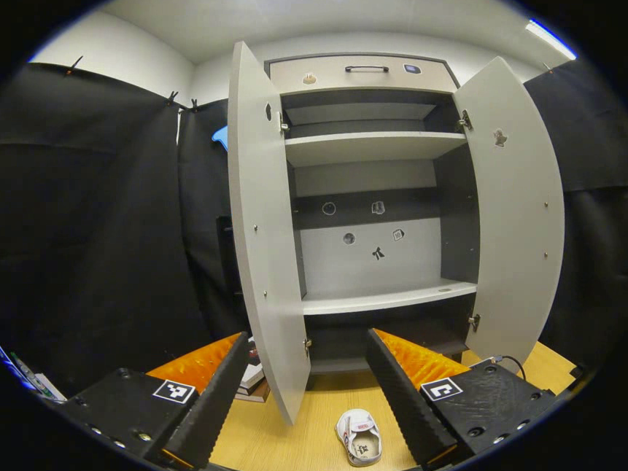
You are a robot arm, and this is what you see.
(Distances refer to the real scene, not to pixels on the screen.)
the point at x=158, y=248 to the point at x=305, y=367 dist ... 71.8 centimeters.
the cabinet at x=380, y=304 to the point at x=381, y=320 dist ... 27.3 centimeters.
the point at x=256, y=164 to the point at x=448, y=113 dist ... 55.1 centimeters.
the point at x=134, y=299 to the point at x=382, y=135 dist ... 96.6 centimeters.
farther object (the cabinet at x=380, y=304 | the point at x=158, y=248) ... The point at x=158, y=248.
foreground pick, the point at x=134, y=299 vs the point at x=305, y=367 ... The point at x=305, y=367.
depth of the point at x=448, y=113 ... 47.6 centimeters.
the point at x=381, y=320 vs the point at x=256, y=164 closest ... The point at x=256, y=164.
